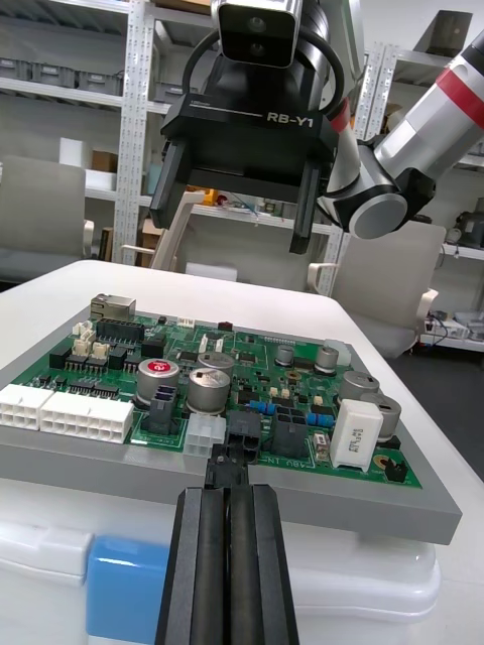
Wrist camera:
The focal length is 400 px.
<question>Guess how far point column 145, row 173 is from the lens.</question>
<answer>2759 millimetres from the camera.</answer>
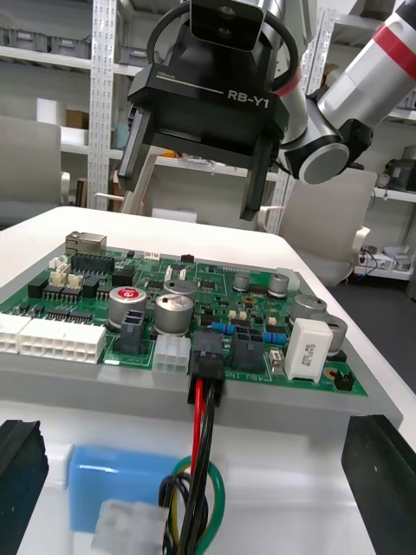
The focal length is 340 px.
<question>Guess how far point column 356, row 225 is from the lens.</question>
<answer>1859 millimetres from the camera.</answer>
